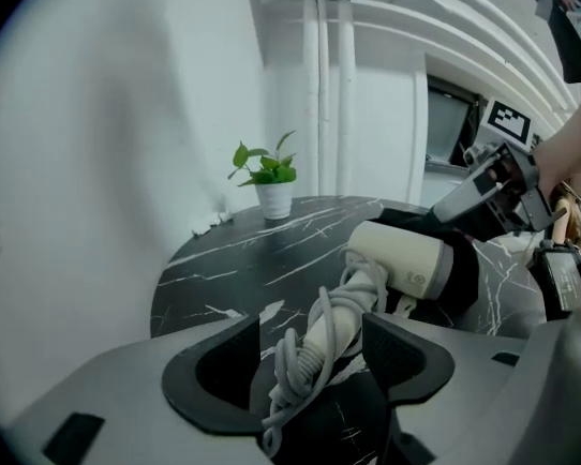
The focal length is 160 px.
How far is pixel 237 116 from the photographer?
0.572 meters

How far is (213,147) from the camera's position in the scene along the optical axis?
449 mm

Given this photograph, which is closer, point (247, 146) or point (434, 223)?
point (434, 223)

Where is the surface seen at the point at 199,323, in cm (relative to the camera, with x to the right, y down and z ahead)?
(-10.3, 9.9, 15.6)

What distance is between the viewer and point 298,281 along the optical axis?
0.210m

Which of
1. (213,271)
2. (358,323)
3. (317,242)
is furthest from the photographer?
(317,242)

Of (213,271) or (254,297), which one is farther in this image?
(213,271)

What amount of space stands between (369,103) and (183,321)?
1.277m

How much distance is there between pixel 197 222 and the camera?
0.397 m

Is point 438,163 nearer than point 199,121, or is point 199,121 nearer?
point 199,121

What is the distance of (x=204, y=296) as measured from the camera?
195mm

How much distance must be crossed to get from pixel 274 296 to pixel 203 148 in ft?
1.428

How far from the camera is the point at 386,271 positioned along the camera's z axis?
149mm

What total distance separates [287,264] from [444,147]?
1.935m

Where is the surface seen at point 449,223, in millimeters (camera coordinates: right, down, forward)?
(177, -12, 132)

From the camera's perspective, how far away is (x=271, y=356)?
12.0cm

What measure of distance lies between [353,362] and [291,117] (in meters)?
1.089

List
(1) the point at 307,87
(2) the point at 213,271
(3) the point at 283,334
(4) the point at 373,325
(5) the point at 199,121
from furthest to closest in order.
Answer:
(1) the point at 307,87
(5) the point at 199,121
(2) the point at 213,271
(3) the point at 283,334
(4) the point at 373,325

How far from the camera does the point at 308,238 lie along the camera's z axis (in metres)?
0.327

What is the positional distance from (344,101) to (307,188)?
1.671 ft

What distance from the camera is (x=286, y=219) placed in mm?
444

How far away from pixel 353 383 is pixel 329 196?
2.211ft

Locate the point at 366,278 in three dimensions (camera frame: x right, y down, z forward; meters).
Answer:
(0.070, 0.043, 0.138)
